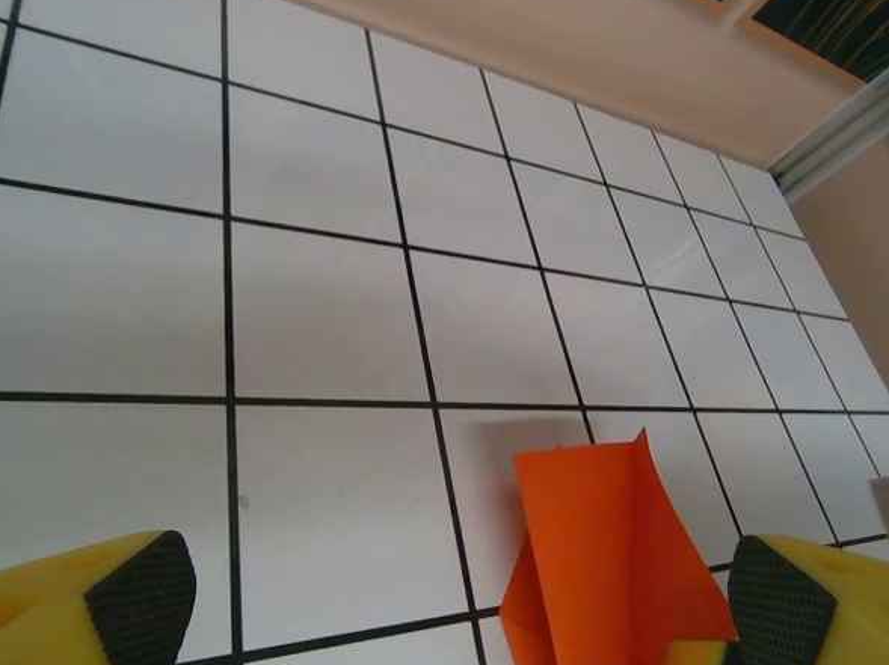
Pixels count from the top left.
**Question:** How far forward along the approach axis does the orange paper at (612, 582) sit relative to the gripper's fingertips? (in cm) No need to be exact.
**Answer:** 11 cm

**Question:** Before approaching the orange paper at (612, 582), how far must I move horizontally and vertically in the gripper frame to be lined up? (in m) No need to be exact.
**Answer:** right by 0.07 m, down by 0.13 m

